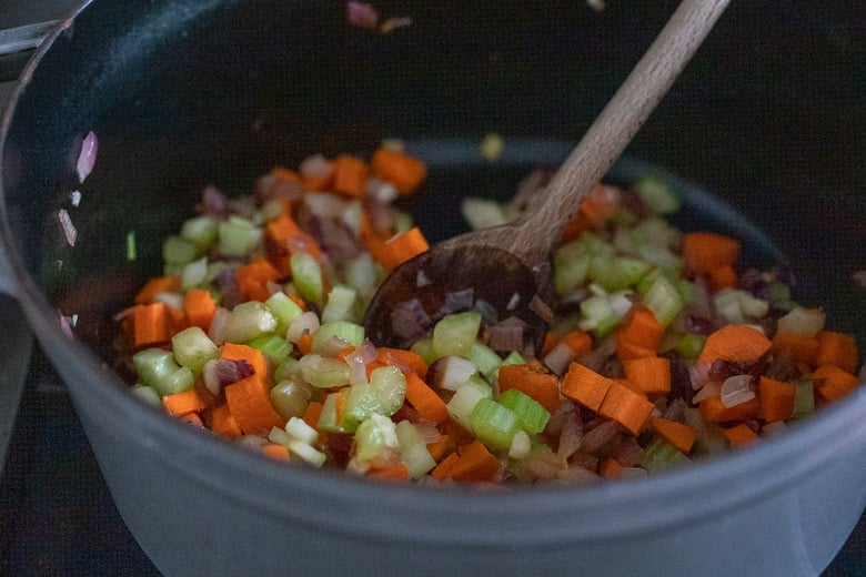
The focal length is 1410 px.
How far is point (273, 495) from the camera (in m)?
0.255
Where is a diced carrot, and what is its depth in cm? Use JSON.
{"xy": [734, 345], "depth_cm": 35.4}
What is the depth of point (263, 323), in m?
0.356
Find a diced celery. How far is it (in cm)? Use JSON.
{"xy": [162, 371], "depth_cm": 34.8}
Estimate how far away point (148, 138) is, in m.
0.371
